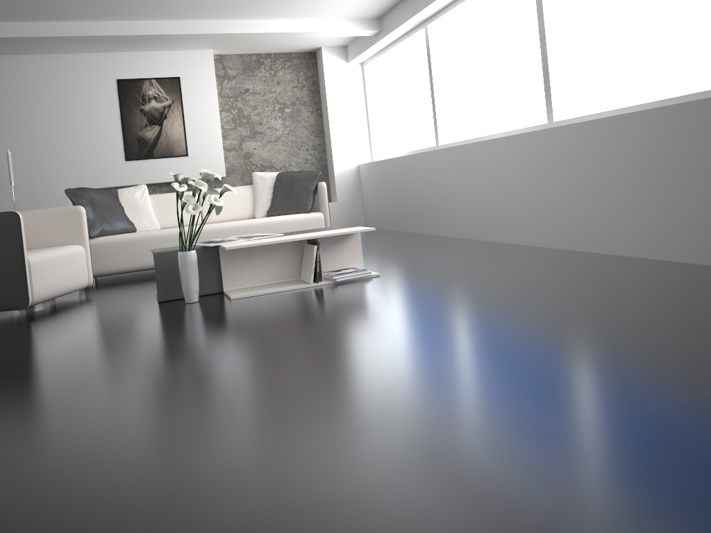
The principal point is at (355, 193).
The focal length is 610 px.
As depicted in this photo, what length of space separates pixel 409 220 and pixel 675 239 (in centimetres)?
371

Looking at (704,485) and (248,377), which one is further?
(248,377)

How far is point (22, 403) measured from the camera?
2028mm

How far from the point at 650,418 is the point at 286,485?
0.85 metres

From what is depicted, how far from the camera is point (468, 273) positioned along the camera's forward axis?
374 centimetres

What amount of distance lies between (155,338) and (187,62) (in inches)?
219

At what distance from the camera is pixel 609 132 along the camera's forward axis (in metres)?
3.80

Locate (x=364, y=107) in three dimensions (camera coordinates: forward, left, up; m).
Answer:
(8.45, -0.12, 1.19)

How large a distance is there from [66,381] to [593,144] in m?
3.27

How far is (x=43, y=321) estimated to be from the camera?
3.55 m

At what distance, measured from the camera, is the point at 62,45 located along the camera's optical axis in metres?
6.90

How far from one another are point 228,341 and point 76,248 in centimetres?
224

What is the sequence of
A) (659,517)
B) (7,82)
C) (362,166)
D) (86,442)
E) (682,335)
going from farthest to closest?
(362,166)
(7,82)
(682,335)
(86,442)
(659,517)

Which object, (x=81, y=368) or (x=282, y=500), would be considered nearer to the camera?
(x=282, y=500)

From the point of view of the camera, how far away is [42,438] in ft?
5.54

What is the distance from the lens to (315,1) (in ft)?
20.4

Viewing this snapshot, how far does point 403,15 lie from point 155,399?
538 centimetres

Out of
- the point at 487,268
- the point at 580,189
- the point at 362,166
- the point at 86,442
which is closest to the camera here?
the point at 86,442

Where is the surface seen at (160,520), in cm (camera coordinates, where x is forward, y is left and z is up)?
(119, 38, -64)

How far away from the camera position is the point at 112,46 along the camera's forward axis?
7.18 metres

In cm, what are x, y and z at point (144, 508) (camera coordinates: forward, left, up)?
(125, 43, -64)

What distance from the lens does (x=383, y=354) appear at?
2177mm
